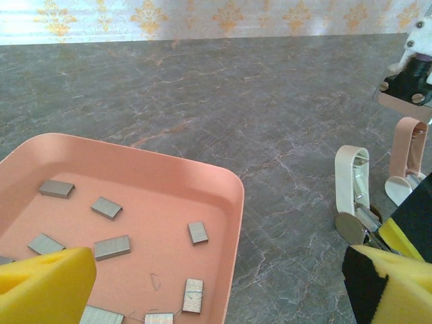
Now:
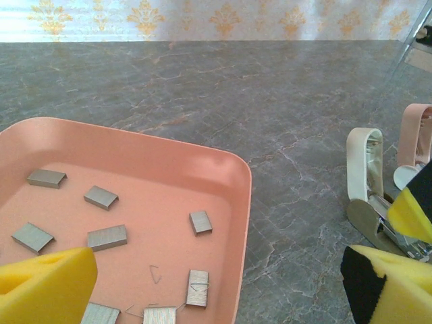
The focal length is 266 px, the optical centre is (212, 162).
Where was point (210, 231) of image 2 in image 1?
[206, 241]
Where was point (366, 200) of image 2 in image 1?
[352, 213]
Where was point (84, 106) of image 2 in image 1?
[90, 114]
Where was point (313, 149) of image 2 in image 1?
[309, 157]
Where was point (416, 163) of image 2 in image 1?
[407, 173]
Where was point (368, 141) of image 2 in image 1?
[356, 158]
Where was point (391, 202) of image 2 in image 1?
[376, 214]
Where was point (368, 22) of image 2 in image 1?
[375, 16]
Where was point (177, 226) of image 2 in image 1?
[176, 236]
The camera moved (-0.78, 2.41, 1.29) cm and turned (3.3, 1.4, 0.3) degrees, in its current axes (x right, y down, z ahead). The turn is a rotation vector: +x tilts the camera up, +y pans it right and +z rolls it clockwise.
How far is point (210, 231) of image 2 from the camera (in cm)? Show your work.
Same point in image 1: (206, 241)
Lens distortion: small
Corrected for the turn = (206, 241) rotated by (-3.3, -1.4, -0.3) degrees = (200, 258)
Shift in y = 258 − 231 = 27 px
Pixels from centre = 258 − 162 = 96 px
Depth = (focal length × move down − pixels from centre × move ahead) / shift = (266 × 2.41 − 96 × 1.29) / 27 = (641.06 − 123.84) / 27 = 517.22 / 27 = 19.2 cm
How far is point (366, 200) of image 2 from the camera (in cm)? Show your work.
Same point in image 1: (352, 213)
Lens distortion: small
Corrected for the turn = (352, 213) rotated by (-3.3, -1.4, -0.3) degrees = (346, 228)
Shift in y = 228 − 200 = 28 px
Pixels from centre = 228 − 162 = 66 px
Depth = (focal length × move down − pixels from centre × move ahead) / shift = (266 × 2.41 − 66 × 1.29) / 28 = (641.06 − 85.14) / 28 = 555.92 / 28 = 19.9 cm
